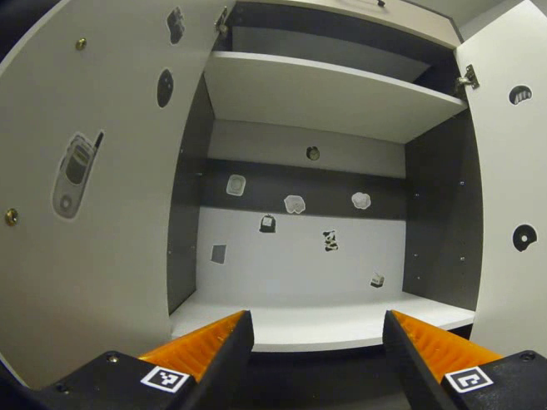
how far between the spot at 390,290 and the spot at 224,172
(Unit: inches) The actual distance between the spot at 390,290 and the spot at 224,172 is close to 20 in.
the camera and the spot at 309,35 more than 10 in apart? yes
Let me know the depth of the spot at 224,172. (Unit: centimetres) The spot at 224,172 sits 58 cm from the camera.
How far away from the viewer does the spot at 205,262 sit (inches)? The depth of the spot at 205,262 is 22 in.
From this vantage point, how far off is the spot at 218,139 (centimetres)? The camera is separated from the spot at 218,139 by 59 cm.
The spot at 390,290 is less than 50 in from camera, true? yes
